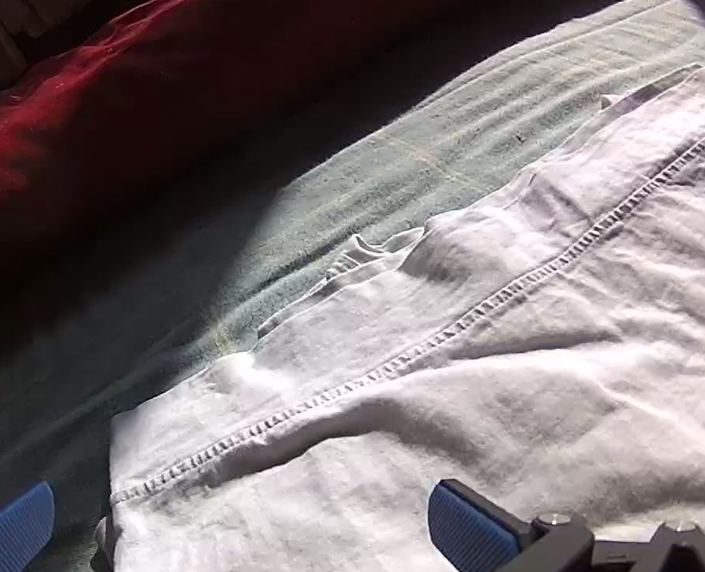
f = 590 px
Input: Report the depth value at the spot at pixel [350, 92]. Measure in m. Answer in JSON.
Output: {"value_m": 0.471}
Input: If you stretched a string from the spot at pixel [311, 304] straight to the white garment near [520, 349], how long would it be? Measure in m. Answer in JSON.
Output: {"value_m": 0.110}
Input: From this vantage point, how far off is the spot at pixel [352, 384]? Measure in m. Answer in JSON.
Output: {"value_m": 0.236}
